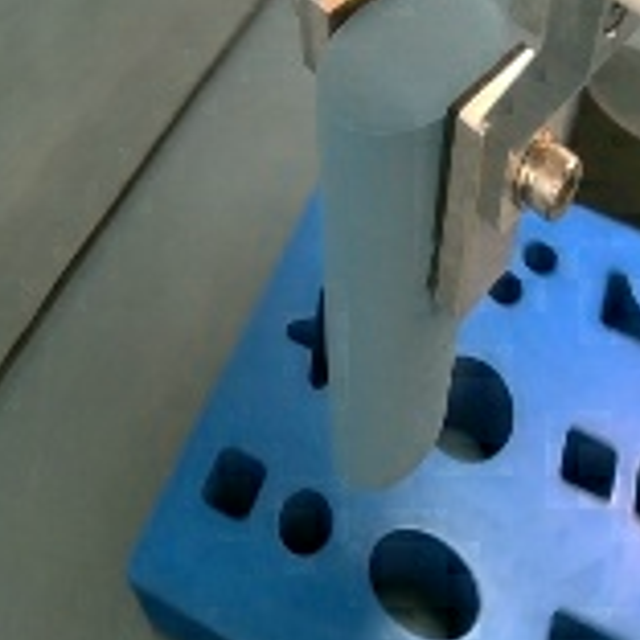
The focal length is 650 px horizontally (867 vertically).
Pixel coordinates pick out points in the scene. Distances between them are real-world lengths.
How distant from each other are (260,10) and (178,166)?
0.141 meters

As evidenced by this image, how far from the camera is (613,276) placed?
1.062 feet

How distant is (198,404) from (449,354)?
0.685 ft

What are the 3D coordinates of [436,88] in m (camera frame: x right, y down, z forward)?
(0.021, -0.031, 0.116)

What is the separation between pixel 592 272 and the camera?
0.321m

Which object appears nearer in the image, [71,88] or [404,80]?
[404,80]

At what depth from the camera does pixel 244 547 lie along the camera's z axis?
0.843ft

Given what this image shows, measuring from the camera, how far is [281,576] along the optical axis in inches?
9.89

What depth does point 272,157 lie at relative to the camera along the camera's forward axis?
0.436 m

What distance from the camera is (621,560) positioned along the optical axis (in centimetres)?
25.0

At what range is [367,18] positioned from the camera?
0.127 metres

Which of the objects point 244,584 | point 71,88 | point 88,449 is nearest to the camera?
point 244,584

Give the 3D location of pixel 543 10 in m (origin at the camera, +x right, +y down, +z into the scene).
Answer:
(0.035, -0.037, 0.100)

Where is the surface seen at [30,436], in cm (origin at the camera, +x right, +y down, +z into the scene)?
(-14.8, 4.5, 34.0)

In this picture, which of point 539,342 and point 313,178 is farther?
point 313,178

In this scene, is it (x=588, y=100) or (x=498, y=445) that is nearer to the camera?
(x=498, y=445)

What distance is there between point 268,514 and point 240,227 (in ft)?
0.587

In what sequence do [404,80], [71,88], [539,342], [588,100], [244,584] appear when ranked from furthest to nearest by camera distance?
1. [71,88]
2. [588,100]
3. [539,342]
4. [244,584]
5. [404,80]

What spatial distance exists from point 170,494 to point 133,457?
0.239 ft

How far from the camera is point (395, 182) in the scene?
117mm

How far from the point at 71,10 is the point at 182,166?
0.093 m

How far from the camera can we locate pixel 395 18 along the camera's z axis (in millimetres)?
126

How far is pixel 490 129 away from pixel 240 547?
0.186 metres
